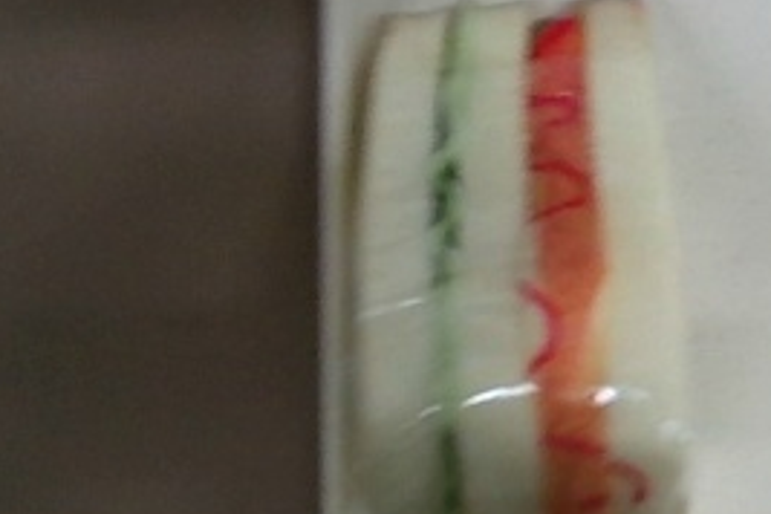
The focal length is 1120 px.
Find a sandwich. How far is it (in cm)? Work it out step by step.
Position in the image: (515, 376)
Edges: (350, 393), (684, 385)
Span in the image = √((684 - 350)² + (393 - 385)²) = 334 px
Physical span ≈ 5.0 cm
Distance = focal length × physical span / span in the image = 1120 × 5.0 / 334 = 16.8 cm
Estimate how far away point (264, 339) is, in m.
0.22
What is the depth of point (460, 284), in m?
0.17
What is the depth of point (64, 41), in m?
0.21
